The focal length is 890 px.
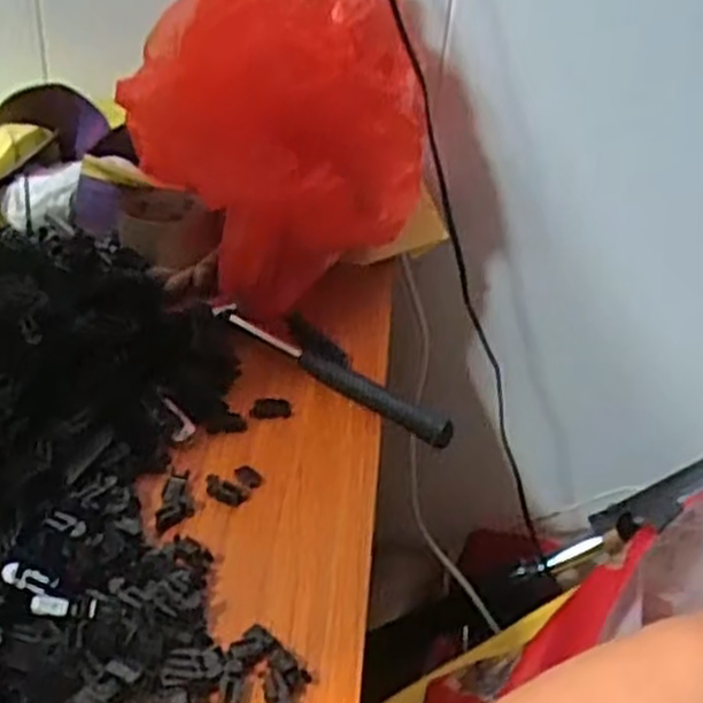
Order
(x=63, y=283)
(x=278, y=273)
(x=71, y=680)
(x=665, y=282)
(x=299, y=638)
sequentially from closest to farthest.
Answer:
(x=71, y=680) < (x=299, y=638) < (x=63, y=283) < (x=278, y=273) < (x=665, y=282)

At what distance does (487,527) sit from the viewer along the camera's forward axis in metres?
1.129

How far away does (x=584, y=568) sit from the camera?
3.102ft

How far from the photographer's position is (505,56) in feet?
2.581

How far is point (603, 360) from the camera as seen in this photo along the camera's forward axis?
1154 mm

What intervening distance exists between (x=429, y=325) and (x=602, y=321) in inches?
10.69

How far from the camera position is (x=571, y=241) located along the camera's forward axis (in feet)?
3.322

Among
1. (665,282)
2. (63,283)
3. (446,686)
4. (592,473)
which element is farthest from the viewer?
(592,473)

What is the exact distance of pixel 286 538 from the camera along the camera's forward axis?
0.554m

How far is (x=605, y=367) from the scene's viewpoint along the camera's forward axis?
116.0 centimetres

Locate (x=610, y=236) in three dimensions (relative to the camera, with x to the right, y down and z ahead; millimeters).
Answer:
(285, -127, 1023)

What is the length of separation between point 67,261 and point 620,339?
0.717 m

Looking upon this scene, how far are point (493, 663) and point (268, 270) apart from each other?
0.405 m

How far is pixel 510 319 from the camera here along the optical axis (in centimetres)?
106.5

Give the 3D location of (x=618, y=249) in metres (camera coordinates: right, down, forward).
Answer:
(0.300, -0.113, 1.042)

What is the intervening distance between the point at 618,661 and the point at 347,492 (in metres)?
0.297

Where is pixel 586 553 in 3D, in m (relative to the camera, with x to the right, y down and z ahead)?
(0.246, 0.213, 0.947)

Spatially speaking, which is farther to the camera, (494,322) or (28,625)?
(494,322)

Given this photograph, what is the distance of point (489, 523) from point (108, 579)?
0.725m

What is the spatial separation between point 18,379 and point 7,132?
1.551 ft

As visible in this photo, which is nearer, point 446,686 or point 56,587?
point 56,587

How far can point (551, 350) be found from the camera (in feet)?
3.678

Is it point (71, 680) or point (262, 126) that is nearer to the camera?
point (71, 680)
